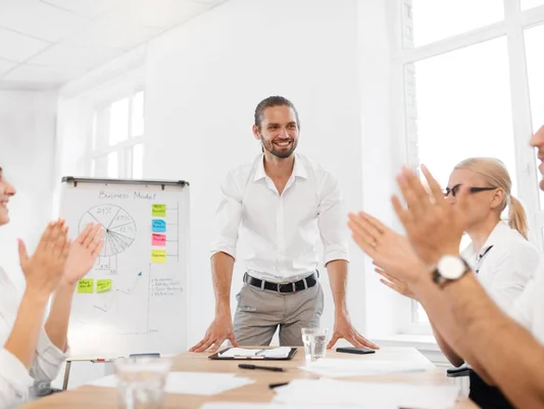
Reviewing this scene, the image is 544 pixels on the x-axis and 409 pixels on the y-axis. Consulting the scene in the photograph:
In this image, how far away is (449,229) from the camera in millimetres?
887

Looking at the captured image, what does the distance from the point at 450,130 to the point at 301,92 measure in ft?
3.16

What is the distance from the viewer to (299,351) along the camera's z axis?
1645 mm

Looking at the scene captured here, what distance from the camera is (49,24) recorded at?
4041mm

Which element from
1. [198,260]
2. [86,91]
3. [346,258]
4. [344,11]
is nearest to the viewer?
[346,258]

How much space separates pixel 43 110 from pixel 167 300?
3.80 m

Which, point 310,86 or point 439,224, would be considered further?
point 310,86

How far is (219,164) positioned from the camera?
3777 mm

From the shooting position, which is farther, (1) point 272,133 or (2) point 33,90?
(2) point 33,90

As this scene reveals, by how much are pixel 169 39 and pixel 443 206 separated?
3847mm

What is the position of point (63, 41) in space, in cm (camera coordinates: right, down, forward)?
(-175, -137, 437)

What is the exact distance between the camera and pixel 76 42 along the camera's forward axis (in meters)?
4.40

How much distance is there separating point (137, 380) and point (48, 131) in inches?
214

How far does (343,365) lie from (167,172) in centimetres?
312

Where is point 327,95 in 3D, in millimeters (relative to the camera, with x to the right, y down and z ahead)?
(342, -674, 3182)

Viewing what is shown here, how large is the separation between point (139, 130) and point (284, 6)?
231 cm

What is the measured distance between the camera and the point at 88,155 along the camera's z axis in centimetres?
572

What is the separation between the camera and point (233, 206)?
249cm

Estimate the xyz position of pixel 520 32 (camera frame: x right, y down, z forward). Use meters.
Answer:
(1.37, -0.95, 2.82)

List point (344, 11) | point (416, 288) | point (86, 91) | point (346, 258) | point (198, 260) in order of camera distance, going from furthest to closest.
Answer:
point (86, 91)
point (198, 260)
point (344, 11)
point (346, 258)
point (416, 288)

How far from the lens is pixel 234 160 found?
368 centimetres

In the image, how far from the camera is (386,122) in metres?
3.24

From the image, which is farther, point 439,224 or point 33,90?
point 33,90
